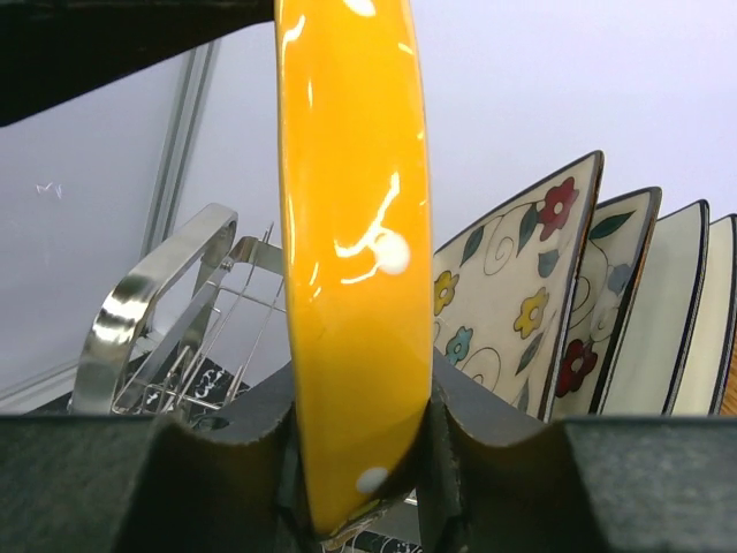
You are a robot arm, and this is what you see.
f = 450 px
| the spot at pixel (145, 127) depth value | 62.7 centimeters. |
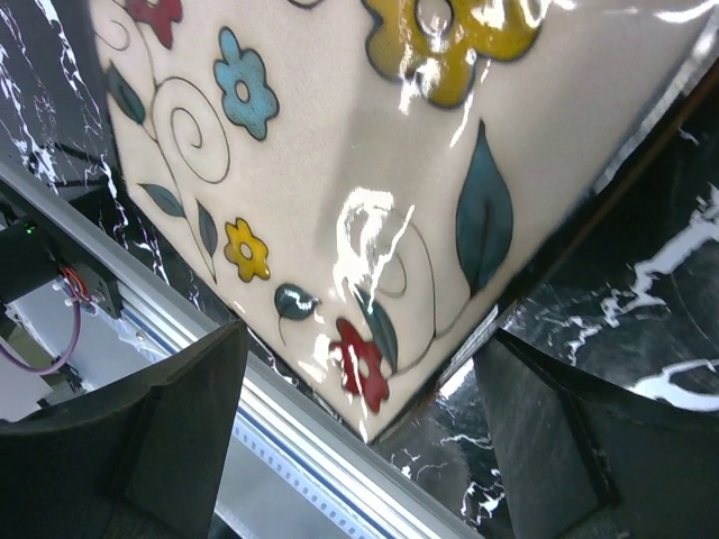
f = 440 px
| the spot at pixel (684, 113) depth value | 10.6 centimeters. |
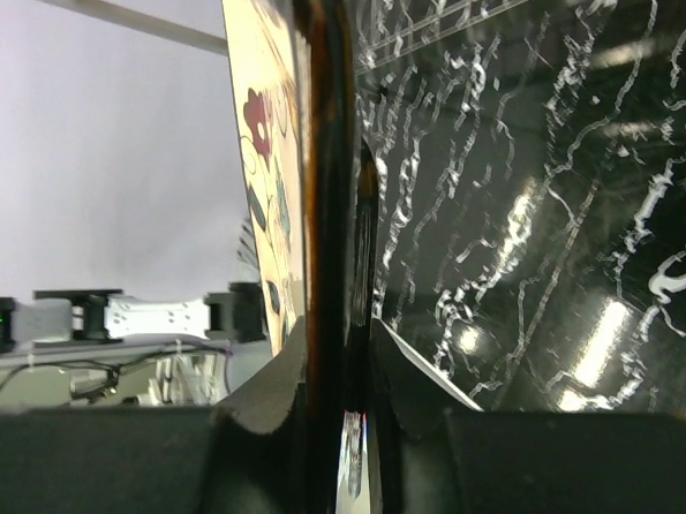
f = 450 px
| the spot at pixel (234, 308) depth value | 63.0 centimeters. |
